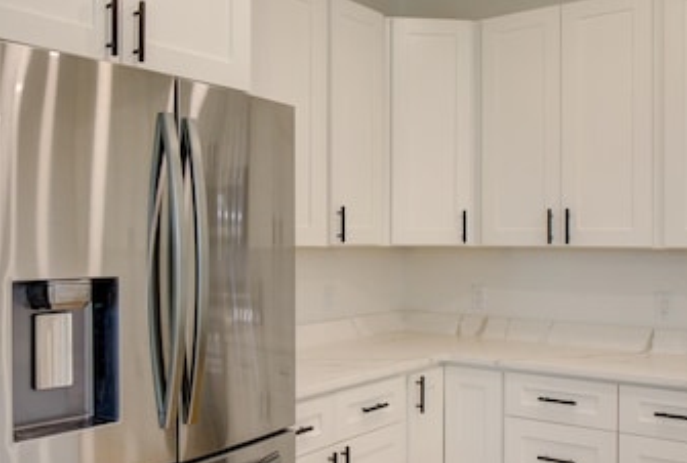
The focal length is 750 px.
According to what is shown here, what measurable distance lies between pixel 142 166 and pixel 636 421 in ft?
6.74

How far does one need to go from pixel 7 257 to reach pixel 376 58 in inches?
87.3

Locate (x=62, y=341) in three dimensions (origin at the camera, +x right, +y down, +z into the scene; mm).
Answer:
(-569, 222, 1501)

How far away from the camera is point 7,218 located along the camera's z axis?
55.0 inches

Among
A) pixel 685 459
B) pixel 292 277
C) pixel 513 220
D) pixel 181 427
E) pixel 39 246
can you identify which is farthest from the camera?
pixel 513 220

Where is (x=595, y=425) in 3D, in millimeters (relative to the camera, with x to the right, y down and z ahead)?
(943, 726, 2830)

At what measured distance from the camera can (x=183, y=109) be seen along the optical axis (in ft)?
5.65

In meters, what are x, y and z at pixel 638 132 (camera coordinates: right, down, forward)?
(1.17, -0.40, 3.03)

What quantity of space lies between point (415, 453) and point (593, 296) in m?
1.13

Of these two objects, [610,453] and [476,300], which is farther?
[476,300]

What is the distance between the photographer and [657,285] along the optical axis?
3278 millimetres

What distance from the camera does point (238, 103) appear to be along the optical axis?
6.16 ft

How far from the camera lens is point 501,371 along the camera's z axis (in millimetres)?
3045

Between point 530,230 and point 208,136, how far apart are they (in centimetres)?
190

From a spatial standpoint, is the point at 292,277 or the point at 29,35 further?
the point at 292,277

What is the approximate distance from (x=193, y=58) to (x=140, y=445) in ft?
3.42

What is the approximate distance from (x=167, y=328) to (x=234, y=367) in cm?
25

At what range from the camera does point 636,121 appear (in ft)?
9.97

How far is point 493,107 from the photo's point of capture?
339cm

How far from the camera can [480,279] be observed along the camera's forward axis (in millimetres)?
3762

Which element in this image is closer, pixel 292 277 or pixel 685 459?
pixel 292 277

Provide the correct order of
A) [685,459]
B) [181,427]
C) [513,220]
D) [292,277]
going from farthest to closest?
[513,220] > [685,459] > [292,277] > [181,427]

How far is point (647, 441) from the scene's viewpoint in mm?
2726
